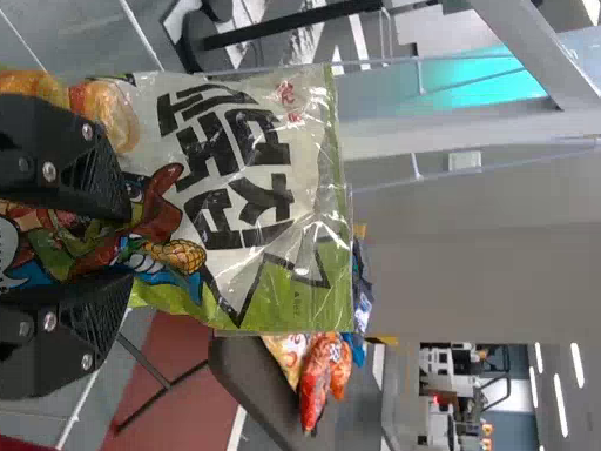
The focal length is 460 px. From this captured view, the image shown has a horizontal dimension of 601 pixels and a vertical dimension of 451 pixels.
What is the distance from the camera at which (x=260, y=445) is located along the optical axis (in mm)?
2516

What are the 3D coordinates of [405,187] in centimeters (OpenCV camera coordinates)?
(39.9, -14.5, 178.5)

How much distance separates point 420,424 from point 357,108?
538.6 centimetres

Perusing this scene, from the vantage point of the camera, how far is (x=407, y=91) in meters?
2.085

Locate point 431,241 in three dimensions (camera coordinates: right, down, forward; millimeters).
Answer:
(476, 59, 1699)

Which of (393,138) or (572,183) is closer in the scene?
(393,138)

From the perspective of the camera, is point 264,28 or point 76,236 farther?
point 264,28

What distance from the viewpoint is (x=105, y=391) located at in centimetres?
153.4

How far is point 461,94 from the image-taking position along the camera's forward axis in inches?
75.87

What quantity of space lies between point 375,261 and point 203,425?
1082 mm

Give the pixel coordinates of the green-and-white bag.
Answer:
(260,153)

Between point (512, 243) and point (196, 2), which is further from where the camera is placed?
point (196, 2)

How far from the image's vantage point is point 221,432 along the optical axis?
7.132 feet

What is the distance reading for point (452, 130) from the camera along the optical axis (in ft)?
0.776

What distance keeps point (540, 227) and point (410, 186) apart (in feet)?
1.551

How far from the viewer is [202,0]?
7.524 ft

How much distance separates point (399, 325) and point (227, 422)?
0.967m

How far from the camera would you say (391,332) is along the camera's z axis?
7.204ft
